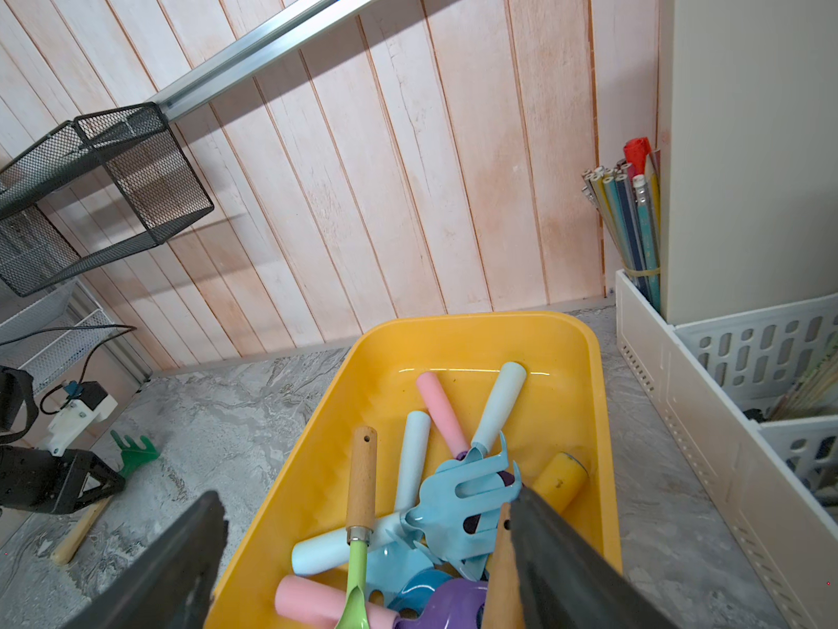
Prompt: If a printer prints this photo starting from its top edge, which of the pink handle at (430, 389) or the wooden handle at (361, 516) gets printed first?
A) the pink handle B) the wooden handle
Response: A

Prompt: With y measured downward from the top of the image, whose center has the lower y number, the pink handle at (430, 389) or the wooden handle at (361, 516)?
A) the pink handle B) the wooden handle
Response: A

